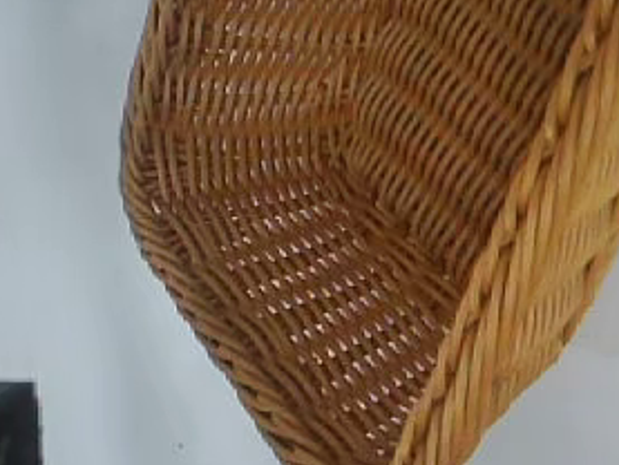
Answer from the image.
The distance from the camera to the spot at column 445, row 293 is 0.392 meters.
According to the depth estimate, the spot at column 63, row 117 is 0.657 meters from the camera.
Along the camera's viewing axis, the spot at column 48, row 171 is 0.681 meters out.
